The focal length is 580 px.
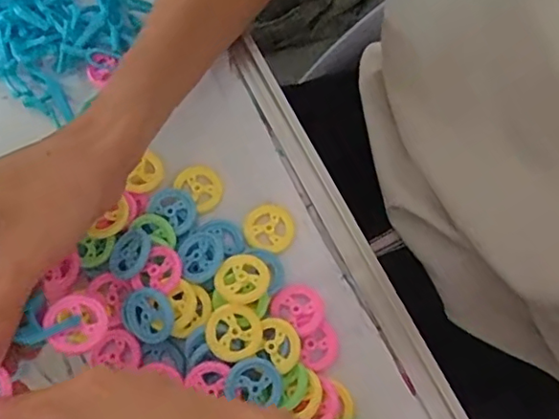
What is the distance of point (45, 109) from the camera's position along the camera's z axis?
367 mm

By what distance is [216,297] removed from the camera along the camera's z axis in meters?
0.311

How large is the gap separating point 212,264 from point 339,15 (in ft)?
2.205

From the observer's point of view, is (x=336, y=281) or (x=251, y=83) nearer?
(x=336, y=281)

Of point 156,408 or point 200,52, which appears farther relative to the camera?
point 200,52

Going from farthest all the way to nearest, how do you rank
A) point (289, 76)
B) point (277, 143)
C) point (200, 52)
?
point (289, 76) > point (277, 143) > point (200, 52)

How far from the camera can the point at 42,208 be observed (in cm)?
26.4

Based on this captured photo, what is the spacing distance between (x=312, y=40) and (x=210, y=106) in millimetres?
528

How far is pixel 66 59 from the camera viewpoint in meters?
0.370

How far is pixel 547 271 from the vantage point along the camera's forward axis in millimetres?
356

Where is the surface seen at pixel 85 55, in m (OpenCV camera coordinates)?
(-0.124, -0.098, 0.366)

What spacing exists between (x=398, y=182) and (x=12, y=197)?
0.278m

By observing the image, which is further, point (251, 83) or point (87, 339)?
point (251, 83)

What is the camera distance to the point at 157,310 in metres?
0.308

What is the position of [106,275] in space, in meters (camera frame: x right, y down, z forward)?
(-0.098, 0.038, 0.327)

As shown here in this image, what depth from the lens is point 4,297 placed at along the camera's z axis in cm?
25.4

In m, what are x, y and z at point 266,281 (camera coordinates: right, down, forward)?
(-0.007, 0.039, 0.314)

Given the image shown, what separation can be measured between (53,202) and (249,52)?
17.9 cm

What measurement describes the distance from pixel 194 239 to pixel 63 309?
3.25 inches

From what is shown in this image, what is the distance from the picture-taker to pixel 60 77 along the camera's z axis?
1.248 ft

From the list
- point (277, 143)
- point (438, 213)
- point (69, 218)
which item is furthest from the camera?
point (438, 213)

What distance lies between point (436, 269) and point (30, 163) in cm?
30.0

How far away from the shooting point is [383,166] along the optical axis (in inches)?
17.60
